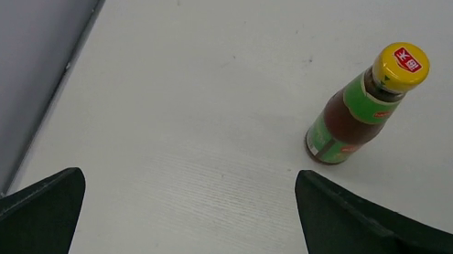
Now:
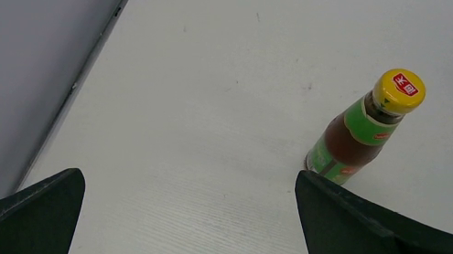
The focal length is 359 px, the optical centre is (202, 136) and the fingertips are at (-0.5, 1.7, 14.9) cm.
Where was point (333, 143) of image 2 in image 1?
[332, 122]
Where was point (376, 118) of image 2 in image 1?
[376, 96]
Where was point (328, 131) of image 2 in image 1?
[327, 109]
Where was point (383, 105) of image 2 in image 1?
[384, 83]
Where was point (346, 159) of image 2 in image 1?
[346, 138]
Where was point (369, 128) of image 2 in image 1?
[369, 106]
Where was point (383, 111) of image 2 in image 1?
[383, 89]
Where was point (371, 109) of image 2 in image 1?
[370, 86]
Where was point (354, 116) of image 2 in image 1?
[353, 94]
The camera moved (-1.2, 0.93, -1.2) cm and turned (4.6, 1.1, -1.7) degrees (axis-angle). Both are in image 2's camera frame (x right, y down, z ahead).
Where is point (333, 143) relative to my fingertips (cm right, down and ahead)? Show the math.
In image 1: (332, 122)
Lens distortion: small, but the parallax is too slight for a reliable depth
Depth ≈ 32.5 cm
Right of the camera = (x - centre x) * depth / focal length = (333 - 202) * 32.5 / 359 = 11.9 cm
Down from the camera = (y - centre y) * depth / focal length = (143 - 136) * 32.5 / 359 = 0.6 cm
From the fingertips = (right, down, depth) - fingertips = (11.9, 0.6, 32.5) - (-0.5, 1.7, 14.9) = (12.4, -1.1, 17.6) cm
Between the fingers? no
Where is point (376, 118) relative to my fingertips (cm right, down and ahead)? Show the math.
In image 1: (376, 96)
Lens distortion: small
With the camera's turn undone = (376, 96) rotated by (-4.6, -1.1, 1.7) degrees = (367, 130)
Parallax in y = 130 - 118 = 12 px
Pixels from centre = 130 - 136 = -6 px
Depth = (focal length * move down - pixels from centre * move ahead) / parallax = (359 * 0.93 - (-6) * (-1.2)) / 12 = (333.87 - 7.2) / 12 = 326.67 / 12 = 27.2 cm
Right of the camera = (x - centre x) * depth / focal length = (376 - 202) * 27.2 / 359 = 13.2 cm
Down from the camera = (y - centre y) * depth / focal length = (118 - 136) * 27.2 / 359 = -1.4 cm
From the fingertips = (right, down, depth) - fingertips = (13.2, -1.4, 27.2) - (-0.5, 1.7, 14.9) = (13.7, -3.1, 12.3) cm
Between the fingers? no
